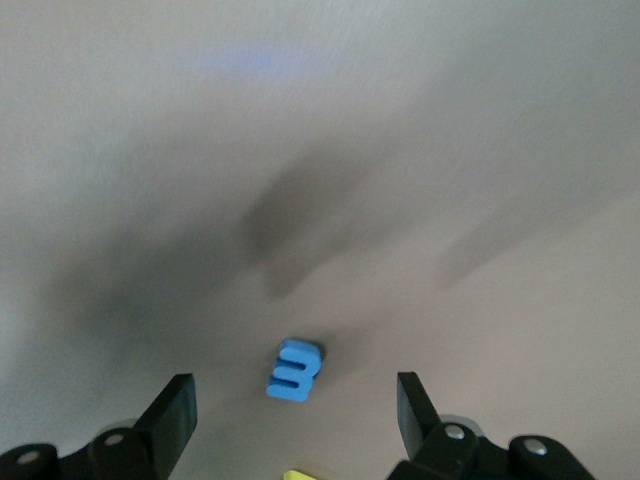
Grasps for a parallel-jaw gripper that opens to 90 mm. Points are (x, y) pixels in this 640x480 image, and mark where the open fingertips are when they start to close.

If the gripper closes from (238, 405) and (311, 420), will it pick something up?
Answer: No

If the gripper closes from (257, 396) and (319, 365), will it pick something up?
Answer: No

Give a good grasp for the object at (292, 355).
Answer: [[255, 358], [332, 376]]

